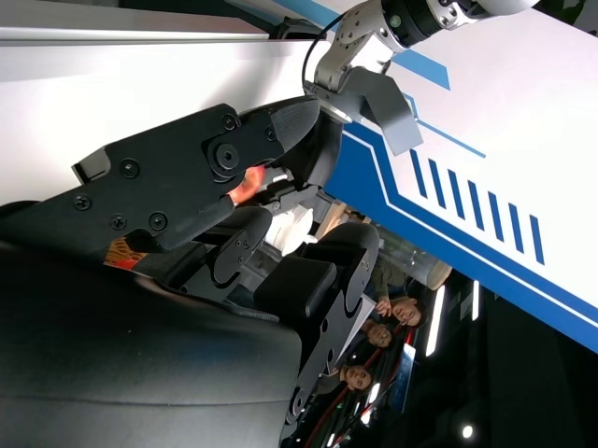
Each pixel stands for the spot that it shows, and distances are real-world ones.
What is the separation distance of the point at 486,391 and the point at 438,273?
2651 mm

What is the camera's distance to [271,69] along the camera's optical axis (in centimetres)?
46.0

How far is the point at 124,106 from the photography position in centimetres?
27.7

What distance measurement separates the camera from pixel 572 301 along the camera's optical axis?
3.472 ft

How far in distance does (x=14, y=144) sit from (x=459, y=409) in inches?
169.14

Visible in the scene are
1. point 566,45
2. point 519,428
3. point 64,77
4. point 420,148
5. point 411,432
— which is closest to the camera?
point 64,77

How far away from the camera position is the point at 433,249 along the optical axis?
120.0 centimetres

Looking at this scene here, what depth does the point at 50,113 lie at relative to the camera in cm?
22.6

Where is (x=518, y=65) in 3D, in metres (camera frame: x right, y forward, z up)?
(0.538, 0.906, 0.401)

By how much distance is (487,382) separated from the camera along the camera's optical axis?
3.54 metres

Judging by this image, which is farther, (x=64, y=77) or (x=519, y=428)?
(x=519, y=428)

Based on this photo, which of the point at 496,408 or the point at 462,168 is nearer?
the point at 462,168

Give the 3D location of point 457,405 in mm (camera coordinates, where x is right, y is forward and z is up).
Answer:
(1585, 3716, -1824)

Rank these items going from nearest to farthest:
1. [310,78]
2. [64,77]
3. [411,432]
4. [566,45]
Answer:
[64,77]
[310,78]
[566,45]
[411,432]

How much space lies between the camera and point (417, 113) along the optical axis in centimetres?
106.8

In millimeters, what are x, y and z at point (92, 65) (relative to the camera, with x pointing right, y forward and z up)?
(-135, 236, 104)

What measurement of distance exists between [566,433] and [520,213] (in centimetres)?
245.5

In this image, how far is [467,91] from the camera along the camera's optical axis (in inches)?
38.73

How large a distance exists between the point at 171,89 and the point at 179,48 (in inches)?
1.34

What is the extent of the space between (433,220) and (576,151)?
409 mm

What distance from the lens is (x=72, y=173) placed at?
0.863ft

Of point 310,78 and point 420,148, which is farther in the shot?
point 420,148

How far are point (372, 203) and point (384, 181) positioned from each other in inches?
3.42
